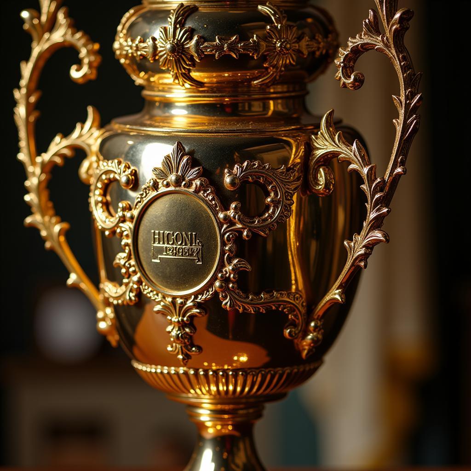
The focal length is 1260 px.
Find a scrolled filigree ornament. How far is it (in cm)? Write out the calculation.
Location: (227, 233)
Edge pixels: (92, 192), (305, 303)
Apparent span = √((305 - 92)² + (303 - 192)²) = 240 px
True span ≈ 13.3 cm
Depth = focal length × true span / apparent span = 1260 × 13.3 / 240 = 69.8 cm
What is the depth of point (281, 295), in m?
0.698
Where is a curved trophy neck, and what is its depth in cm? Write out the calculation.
Location: (227, 101)
Edge pixels: (145, 103), (303, 101)
Apparent span = √((303 - 145)² + (103 - 101)²) = 158 px
True span ≈ 9.0 cm
Depth = focal length × true span / apparent span = 1260 × 9.0 / 158 = 71.8 cm
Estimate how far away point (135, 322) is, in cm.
73.0
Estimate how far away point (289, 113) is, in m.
0.726
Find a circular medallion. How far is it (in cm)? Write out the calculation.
Location: (176, 243)
Edge pixels: (171, 191), (181, 295)
Apparent span = √((181 - 171)² + (295 - 191)²) = 104 px
True span ≈ 5.8 cm
Depth = focal length × true span / apparent span = 1260 × 5.8 / 104 = 70.3 cm
